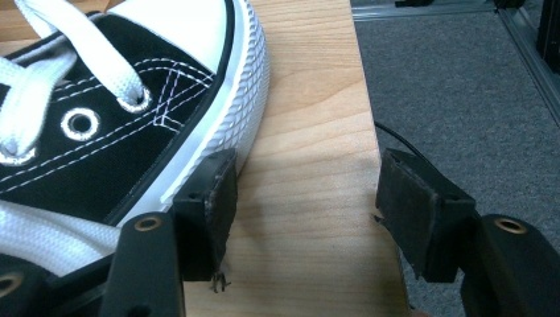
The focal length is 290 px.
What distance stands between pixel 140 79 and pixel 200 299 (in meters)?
0.083

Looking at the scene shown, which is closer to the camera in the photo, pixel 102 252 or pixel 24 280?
pixel 24 280

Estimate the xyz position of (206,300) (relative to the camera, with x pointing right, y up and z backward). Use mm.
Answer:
(-27, -53, -106)

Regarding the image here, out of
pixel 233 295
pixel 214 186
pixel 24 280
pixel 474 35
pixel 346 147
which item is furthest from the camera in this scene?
pixel 474 35

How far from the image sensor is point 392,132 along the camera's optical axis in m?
0.792

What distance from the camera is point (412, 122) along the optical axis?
2.631ft

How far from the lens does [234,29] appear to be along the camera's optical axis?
0.123 m

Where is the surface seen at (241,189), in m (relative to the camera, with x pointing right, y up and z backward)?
(-0.017, -0.014, -0.128)

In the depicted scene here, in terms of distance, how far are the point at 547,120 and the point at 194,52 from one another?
3.211ft

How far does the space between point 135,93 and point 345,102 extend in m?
0.093

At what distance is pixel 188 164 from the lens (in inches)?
4.11

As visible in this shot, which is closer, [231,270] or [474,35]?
[231,270]

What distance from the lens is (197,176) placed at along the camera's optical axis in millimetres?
77

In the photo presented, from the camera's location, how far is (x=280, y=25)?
0.178m

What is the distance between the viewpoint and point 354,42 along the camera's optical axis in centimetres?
16.3

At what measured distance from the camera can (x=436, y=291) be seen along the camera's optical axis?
0.621 metres

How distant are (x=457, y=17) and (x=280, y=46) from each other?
1129mm

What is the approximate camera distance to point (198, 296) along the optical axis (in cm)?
10.7

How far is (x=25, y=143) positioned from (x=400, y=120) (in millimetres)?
843

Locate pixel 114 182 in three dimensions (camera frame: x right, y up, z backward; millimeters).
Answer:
(-55, -8, -95)

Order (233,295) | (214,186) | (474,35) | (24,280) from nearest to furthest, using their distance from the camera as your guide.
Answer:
(24,280), (214,186), (233,295), (474,35)

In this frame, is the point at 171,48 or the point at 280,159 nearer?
the point at 171,48

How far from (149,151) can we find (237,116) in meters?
0.036
